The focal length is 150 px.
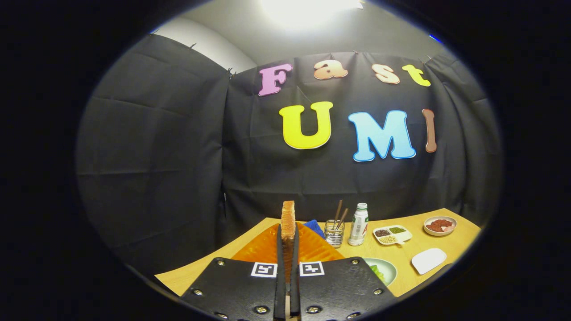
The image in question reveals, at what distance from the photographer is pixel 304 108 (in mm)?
809

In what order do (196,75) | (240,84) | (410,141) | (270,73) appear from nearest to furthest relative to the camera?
(410,141) → (196,75) → (270,73) → (240,84)

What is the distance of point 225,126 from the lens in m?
0.959

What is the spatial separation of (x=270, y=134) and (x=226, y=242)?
38.24 inches

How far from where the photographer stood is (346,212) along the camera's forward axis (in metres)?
0.537

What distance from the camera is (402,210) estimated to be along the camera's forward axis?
2.009 ft

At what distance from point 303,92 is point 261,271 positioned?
0.983 metres

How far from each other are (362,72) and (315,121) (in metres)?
0.559

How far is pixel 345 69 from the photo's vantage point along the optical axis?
72.2 cm

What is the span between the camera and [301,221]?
2.557 ft

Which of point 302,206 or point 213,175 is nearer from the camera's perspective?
point 302,206

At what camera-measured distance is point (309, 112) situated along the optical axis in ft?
2.620

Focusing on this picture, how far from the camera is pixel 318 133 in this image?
0.773 m

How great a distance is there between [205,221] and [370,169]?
1.047 metres

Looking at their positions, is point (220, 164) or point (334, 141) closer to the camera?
point (334, 141)

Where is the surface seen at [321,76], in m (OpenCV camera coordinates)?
(0.213, -0.682, 0.782)

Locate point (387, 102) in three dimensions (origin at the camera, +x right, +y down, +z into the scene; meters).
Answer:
(0.569, -0.424, 0.632)

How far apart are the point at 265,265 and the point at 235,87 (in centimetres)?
130.3

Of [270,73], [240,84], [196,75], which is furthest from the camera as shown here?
[240,84]

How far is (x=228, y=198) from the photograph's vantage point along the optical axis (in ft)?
3.110

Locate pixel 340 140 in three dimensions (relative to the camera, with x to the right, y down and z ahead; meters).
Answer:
(0.268, -0.157, 0.736)

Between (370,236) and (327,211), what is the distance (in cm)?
29.4

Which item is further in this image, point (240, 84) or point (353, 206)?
point (240, 84)
